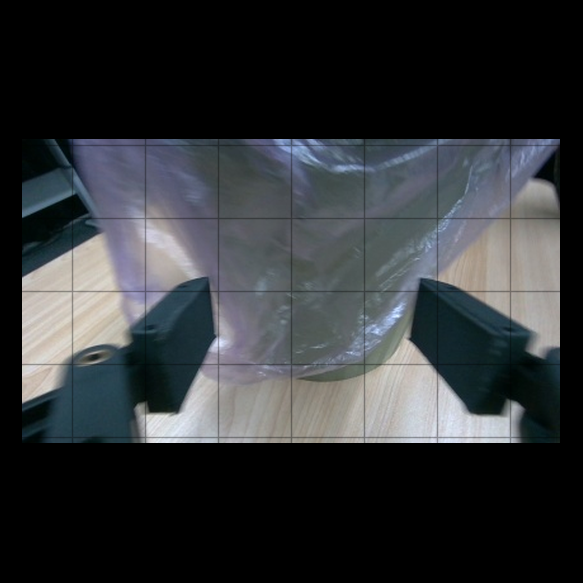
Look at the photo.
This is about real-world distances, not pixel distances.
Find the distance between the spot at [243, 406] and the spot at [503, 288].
Estimated: 11 inches.

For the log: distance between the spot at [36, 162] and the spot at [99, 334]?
It comes to 75 inches.

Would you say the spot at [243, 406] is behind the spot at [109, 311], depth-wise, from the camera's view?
No.

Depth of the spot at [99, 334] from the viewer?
Maybe 11 inches.

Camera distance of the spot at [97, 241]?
The spot at [97, 241] sits about 16 inches away.

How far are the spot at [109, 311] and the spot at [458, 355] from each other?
About 13 inches apart.

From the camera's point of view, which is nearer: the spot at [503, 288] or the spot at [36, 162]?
Looks like the spot at [503, 288].

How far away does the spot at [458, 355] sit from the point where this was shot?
Its depth is about 3 inches.

